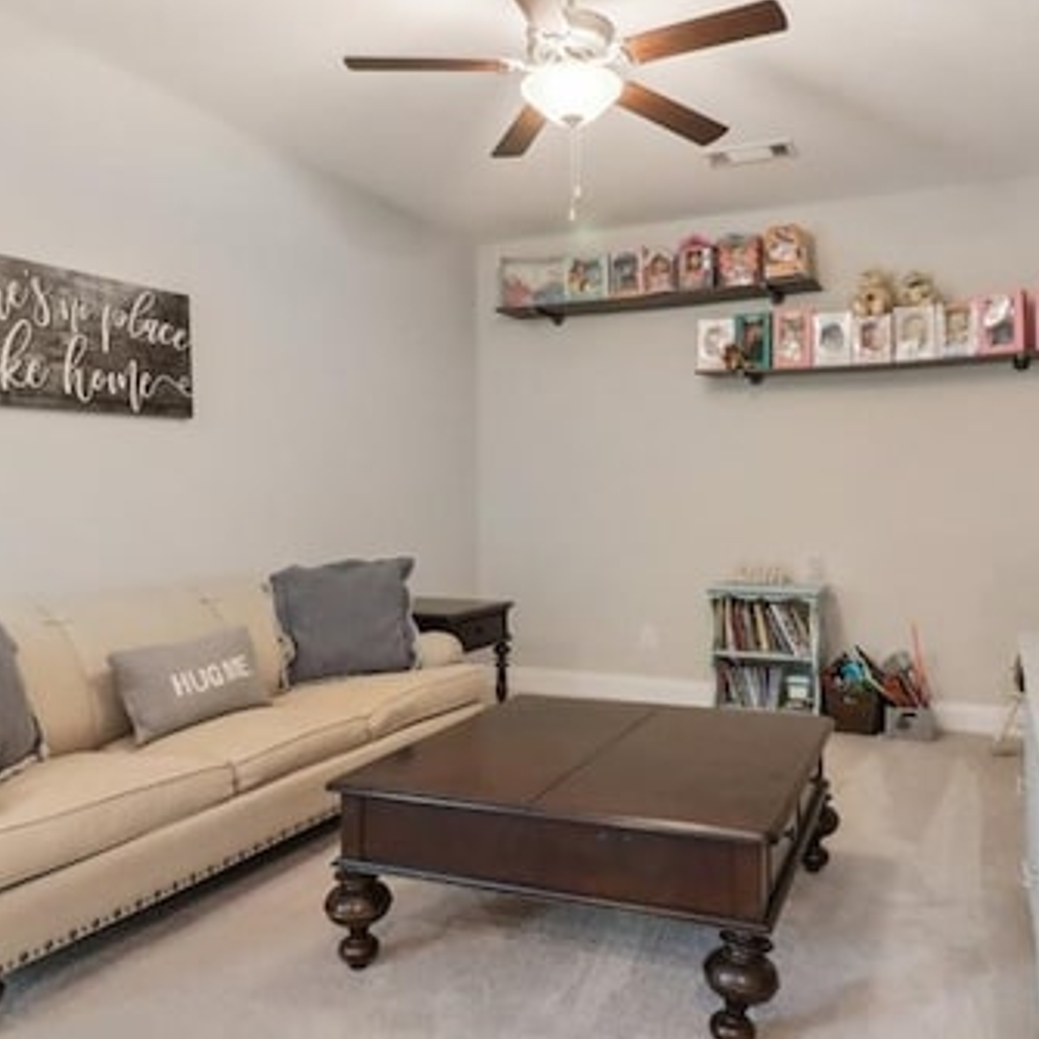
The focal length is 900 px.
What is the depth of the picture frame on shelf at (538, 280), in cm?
494.5
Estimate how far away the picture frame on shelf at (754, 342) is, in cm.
450.8
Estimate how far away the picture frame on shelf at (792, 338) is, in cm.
441.8
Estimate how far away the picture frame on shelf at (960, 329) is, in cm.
412.9
